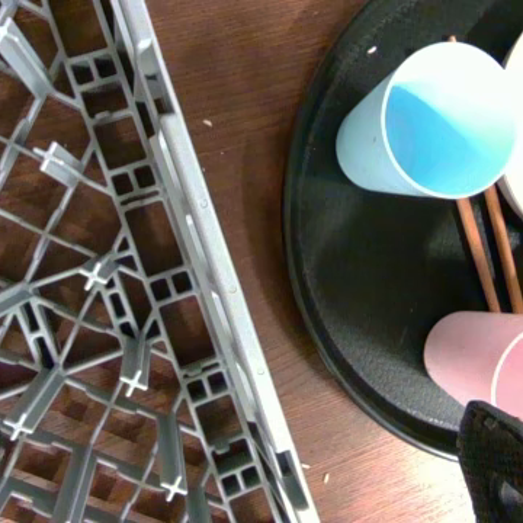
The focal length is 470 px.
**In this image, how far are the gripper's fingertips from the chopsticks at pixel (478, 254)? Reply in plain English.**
Straight-line range from the fingertips to the chopsticks at pixel (478, 254): 0.298 metres.

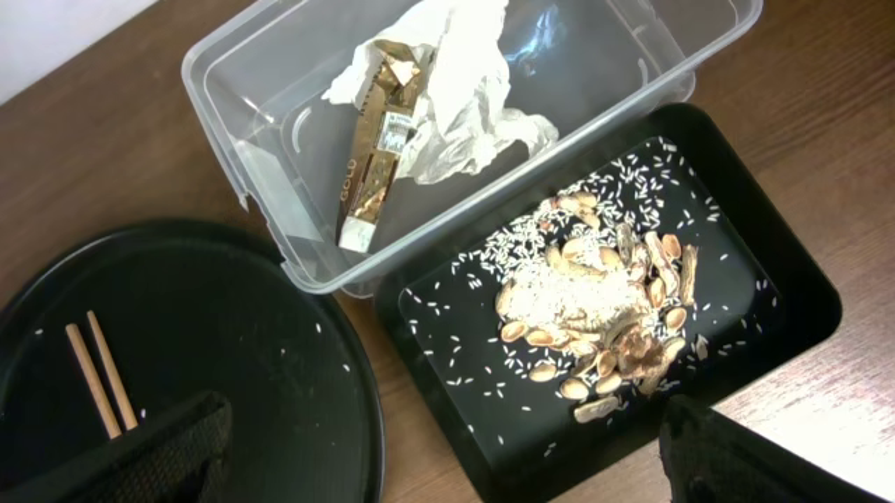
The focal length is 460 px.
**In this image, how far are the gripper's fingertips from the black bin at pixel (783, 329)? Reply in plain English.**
Straight-line range from the fingertips to the black bin at pixel (783, 329): 0.336 metres.

